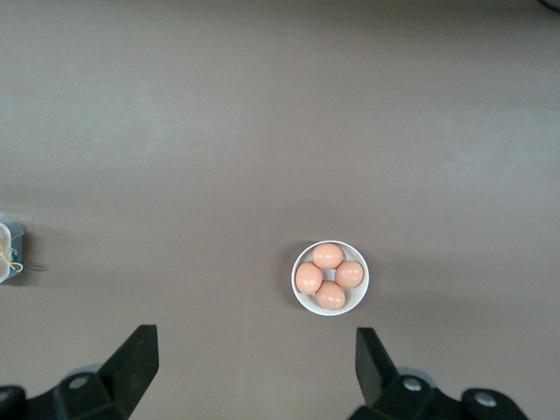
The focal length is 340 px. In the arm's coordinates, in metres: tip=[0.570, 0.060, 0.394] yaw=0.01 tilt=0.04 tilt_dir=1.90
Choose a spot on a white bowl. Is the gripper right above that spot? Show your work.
White bowl: pixel (354, 295)
Where the gripper would land: (276, 229)
Error right in the picture ≈ 0.122 m
Error up in the picture ≈ -0.102 m
Picture right, in the arm's axes = (cos(yaw), sin(yaw)) = (cos(0.01), sin(0.01)) = (1.000, 0.010)
Picture up, in the arm's axes = (-sin(yaw), cos(yaw)) = (-0.010, 1.000)
Move = error right · picture right + error up · picture up = 0.122 · (1.000, 0.010) + (-0.102) · (-0.010, 1.000) = (0.123, -0.101) m
Goal = tip + move = (0.570, 0.060) + (0.123, -0.101) = (0.693, -0.041) m
Distance to move = √(0.123² + (-0.101)²) = 0.159 m
Lined up (within 0.02 m)? 0.159 ≥ 0.02, so no
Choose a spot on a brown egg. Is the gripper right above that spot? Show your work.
Brown egg: pixel (331, 297)
Where the gripper would land: (276, 229)
Error right in the picture ≈ 0.081 m
Error up in the picture ≈ -0.097 m
Picture right, in the arm's axes = (cos(yaw), sin(yaw)) = (cos(0.01), sin(0.01)) = (1.000, 0.010)
Picture up, in the arm's axes = (-sin(yaw), cos(yaw)) = (-0.010, 1.000)
Move = error right · picture right + error up · picture up = 0.081 · (1.000, 0.010) + (-0.097) · (-0.010, 1.000) = (0.082, -0.096) m
Goal = tip + move = (0.570, 0.060) + (0.082, -0.096) = (0.652, -0.036) m
Distance to move = √(0.082² + (-0.096)²) = 0.126 m
Lined up (within 0.02 m)? 0.126 ≥ 0.02, so no
